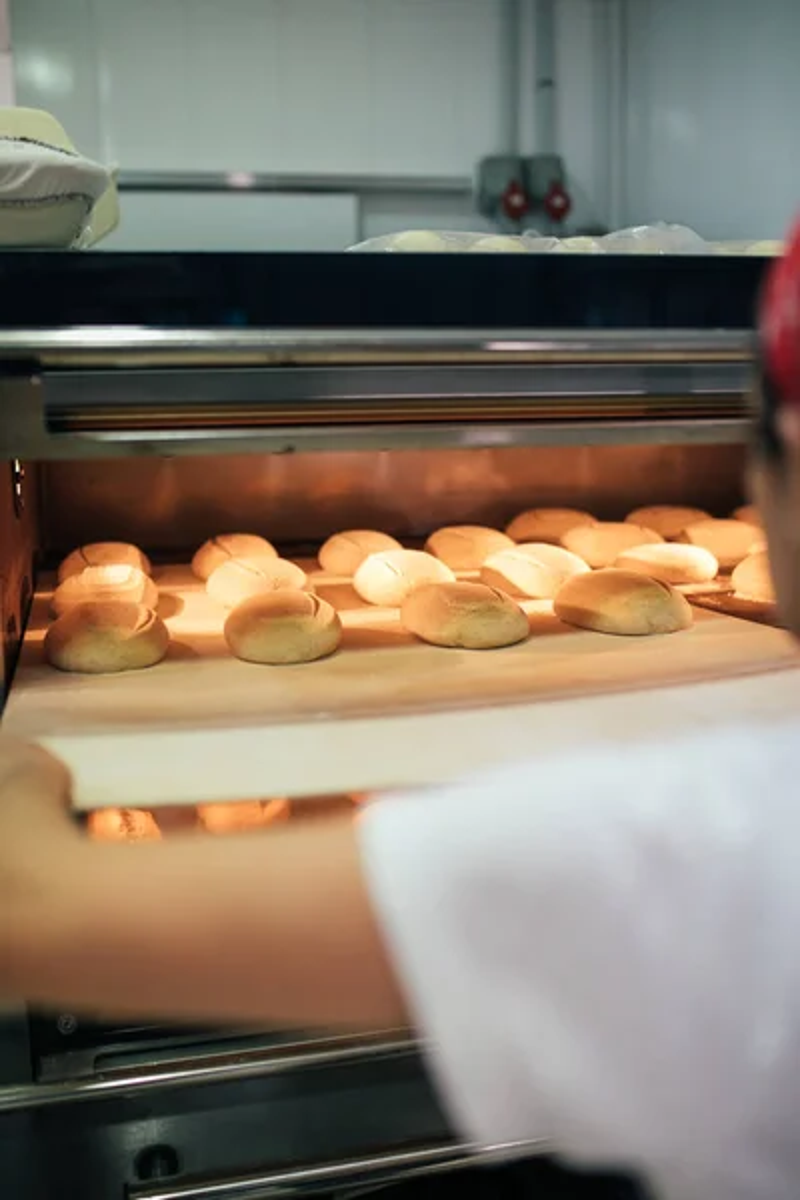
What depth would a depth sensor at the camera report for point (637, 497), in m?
1.763 m.
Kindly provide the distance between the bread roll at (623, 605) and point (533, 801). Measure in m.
0.646 m.
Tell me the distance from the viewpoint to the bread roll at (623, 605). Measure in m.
1.473 m.
